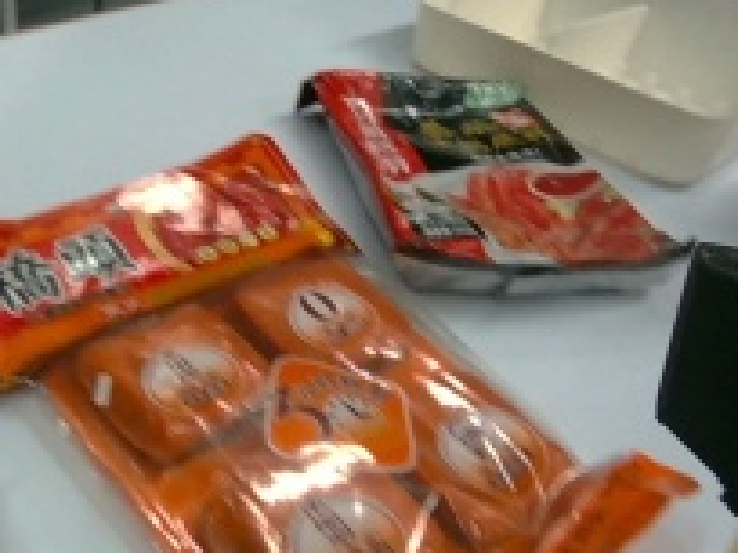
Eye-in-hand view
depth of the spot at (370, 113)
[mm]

around 470 mm

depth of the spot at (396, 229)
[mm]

around 355 mm

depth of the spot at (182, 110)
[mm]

around 468 mm

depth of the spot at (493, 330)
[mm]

around 363 mm

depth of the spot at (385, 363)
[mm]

around 300 mm

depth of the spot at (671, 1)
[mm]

around 589 mm

